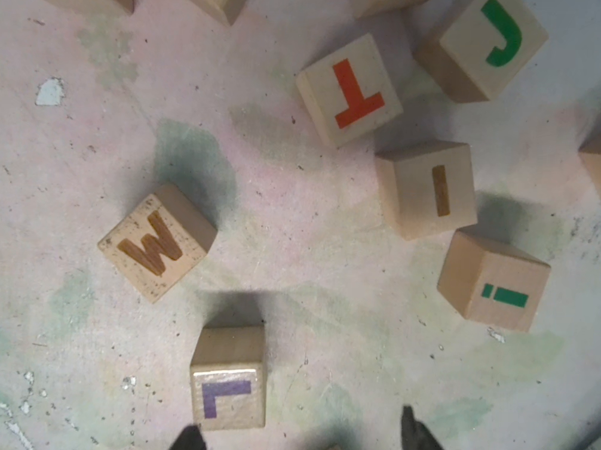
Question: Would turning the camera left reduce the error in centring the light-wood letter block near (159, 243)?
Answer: Yes

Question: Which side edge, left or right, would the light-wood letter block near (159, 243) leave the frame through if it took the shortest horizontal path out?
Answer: Left

